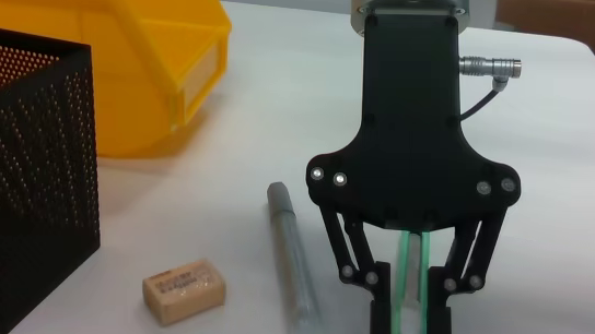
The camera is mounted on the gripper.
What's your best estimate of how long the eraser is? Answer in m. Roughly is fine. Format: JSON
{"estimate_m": 0.04}
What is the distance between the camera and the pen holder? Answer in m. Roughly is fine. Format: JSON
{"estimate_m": 0.27}
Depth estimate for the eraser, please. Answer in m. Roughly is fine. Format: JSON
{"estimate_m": 0.30}
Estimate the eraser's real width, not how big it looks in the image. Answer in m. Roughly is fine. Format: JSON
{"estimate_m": 0.02}
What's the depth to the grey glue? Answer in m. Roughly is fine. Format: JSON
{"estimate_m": 0.32}
